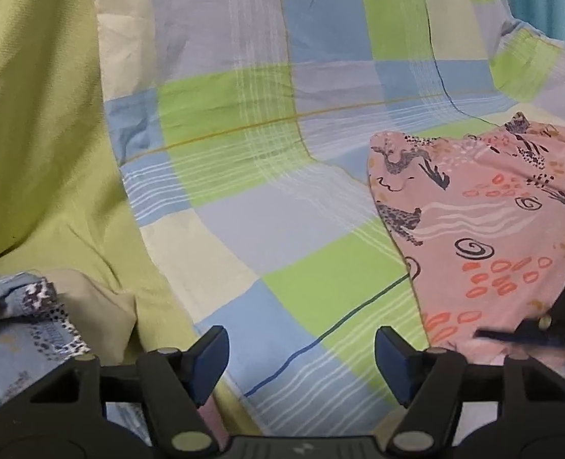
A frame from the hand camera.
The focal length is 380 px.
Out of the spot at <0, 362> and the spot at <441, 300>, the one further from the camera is the spot at <441, 300>.
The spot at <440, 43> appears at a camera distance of 59.9 centimeters.
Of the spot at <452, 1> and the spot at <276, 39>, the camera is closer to the spot at <276, 39>.
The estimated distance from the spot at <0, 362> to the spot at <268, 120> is 39.4 centimeters.
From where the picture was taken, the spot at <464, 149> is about 44.7 centimeters away.
